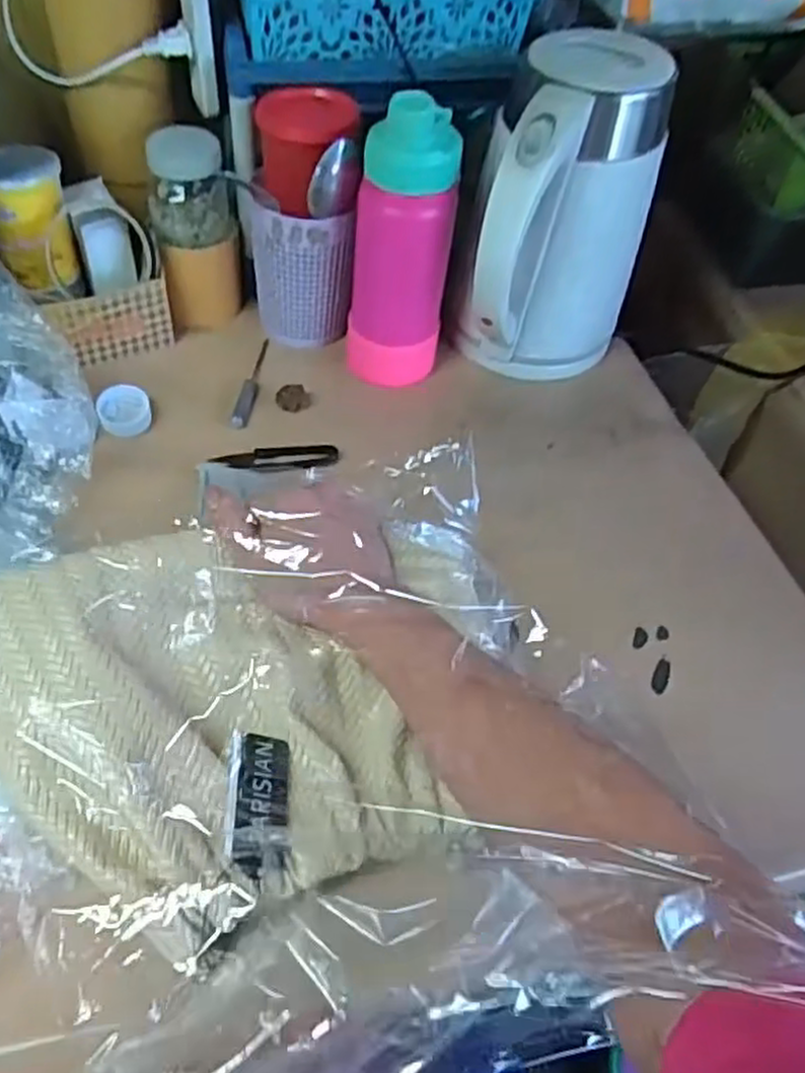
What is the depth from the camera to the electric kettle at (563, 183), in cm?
58.4
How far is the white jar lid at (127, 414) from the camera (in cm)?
60.6
